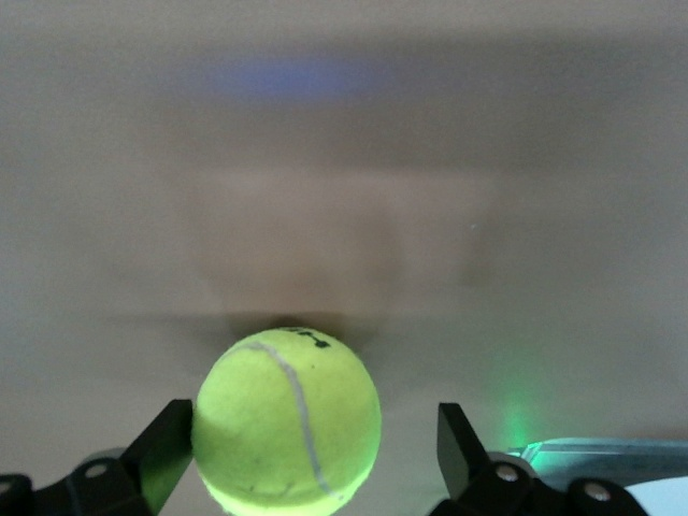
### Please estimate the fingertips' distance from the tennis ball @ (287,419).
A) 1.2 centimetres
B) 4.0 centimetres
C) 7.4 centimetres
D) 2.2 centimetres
B) 4.0 centimetres

